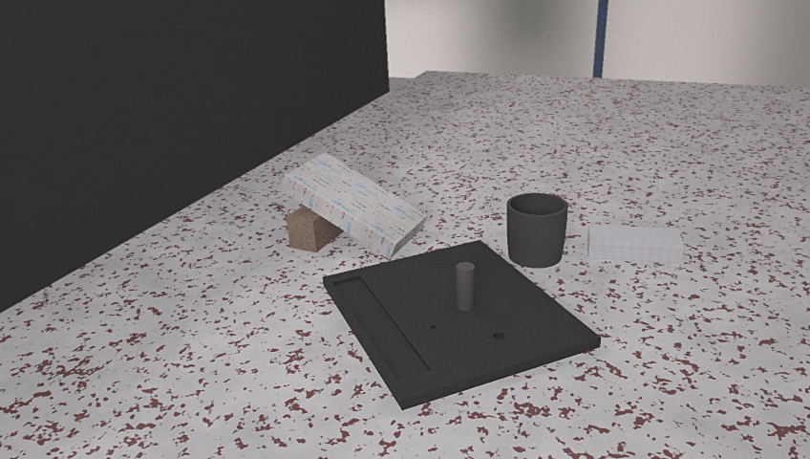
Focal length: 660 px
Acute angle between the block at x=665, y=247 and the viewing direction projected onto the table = 77 deg
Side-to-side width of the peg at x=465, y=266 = 1.6 centimetres
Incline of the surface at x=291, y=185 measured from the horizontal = 89 deg
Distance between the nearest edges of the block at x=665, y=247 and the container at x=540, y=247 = 2.5 centimetres
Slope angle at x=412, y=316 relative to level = 0 deg
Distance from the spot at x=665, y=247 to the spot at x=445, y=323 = 25.1 centimetres
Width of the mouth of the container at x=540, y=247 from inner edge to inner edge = 5.4 centimetres
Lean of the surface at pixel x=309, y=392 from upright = 90 deg
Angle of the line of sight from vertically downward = 65 deg
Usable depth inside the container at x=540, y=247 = 5.6 centimetres
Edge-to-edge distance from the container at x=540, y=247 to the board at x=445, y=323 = 1.3 centimetres
